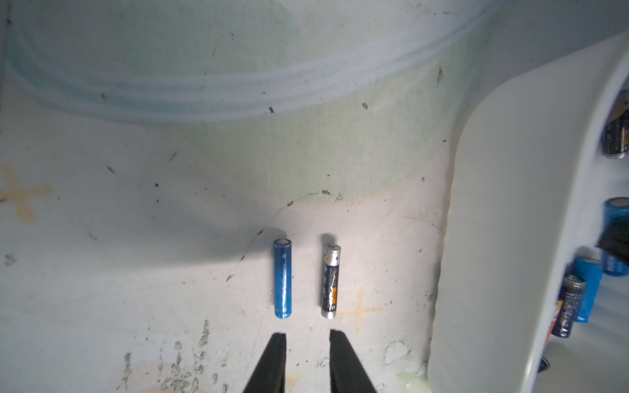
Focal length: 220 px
How much reach is still needed along the approach axis to get level with the copper-and-black battery at <333, 249>?
Answer: 40 mm
You're looking through the wrist camera. How would you move to aim straight at the blue battery at <282, 244>?
Answer: left by 14 mm, up by 17 mm
What would it take, sideways and vertically, for the arm to point at the copper-and-black battery at <333, 249>?
Answer: right by 14 mm, up by 11 mm
Given the gripper's current pointing direction, how far ahead of the fingertips is the blue battery at <282, 244>?
Answer: 36 mm
